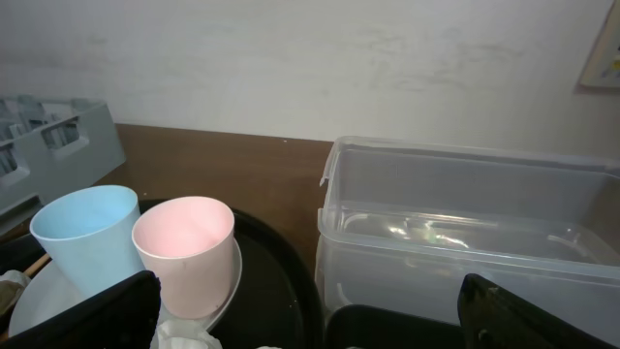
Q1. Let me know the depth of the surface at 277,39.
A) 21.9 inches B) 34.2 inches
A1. A

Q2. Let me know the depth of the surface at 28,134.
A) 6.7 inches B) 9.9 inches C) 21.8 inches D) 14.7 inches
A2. D

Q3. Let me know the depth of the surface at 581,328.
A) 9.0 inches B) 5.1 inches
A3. A

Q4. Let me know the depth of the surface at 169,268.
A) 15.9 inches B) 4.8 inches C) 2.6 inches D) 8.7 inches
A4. D

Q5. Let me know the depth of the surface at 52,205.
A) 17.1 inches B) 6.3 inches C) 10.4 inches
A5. C

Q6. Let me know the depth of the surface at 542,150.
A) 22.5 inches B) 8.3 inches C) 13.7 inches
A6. A

